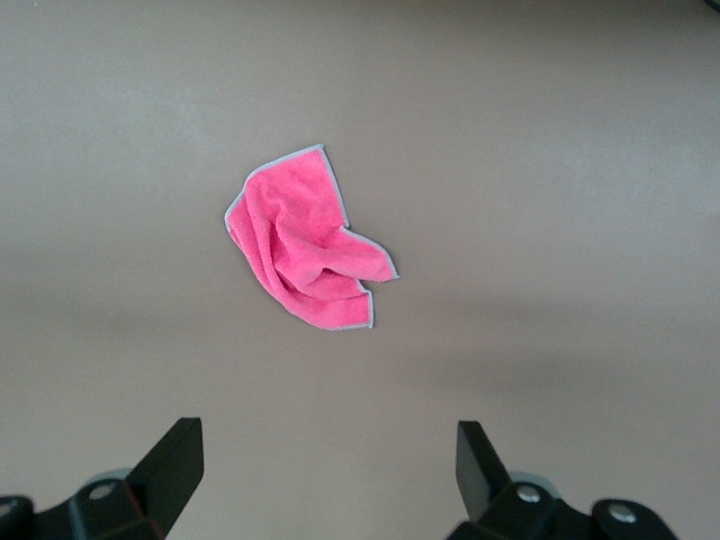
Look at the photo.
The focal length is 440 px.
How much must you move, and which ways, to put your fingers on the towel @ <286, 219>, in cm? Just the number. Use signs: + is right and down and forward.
(-8.0, -8.0, 38.6)
